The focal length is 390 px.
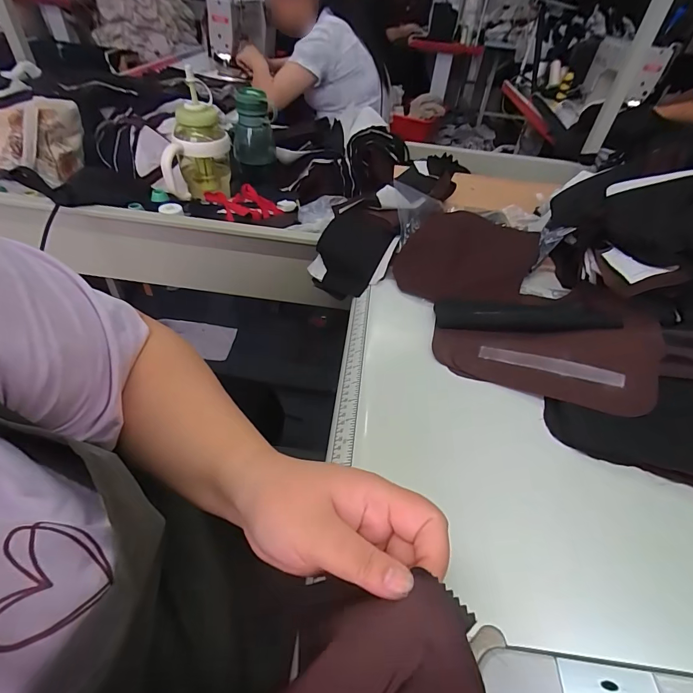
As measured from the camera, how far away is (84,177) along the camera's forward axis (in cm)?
68.3

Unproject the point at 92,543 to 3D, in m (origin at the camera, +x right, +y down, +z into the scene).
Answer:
(-0.123, 0.095, 0.188)

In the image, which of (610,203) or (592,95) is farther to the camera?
(592,95)

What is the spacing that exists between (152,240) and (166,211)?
5.6 cm

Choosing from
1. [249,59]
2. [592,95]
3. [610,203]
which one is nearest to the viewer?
[610,203]

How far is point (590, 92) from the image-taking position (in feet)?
5.224

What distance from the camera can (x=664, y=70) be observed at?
129.2cm

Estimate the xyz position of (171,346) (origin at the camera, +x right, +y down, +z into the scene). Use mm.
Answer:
(-148, 0, 329)

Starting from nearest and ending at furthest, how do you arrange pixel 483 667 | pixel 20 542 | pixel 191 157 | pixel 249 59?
pixel 20 542, pixel 483 667, pixel 191 157, pixel 249 59

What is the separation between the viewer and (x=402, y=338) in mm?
484

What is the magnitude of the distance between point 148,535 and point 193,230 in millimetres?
550

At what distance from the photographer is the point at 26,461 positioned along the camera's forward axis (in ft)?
0.595

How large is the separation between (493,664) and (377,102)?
1.511 meters

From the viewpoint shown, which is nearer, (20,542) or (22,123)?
(20,542)

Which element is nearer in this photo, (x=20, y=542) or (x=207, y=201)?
(x=20, y=542)

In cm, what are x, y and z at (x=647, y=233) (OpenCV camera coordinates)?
(38.9, -14.6, 50.2)

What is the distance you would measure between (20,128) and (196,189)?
0.293m

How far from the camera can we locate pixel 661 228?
492 millimetres

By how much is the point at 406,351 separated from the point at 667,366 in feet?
0.897

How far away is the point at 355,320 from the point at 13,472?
1.280 feet

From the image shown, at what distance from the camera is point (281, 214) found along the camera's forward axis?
786 millimetres

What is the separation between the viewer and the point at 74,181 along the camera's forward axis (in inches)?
25.86

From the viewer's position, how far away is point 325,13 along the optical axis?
1250mm
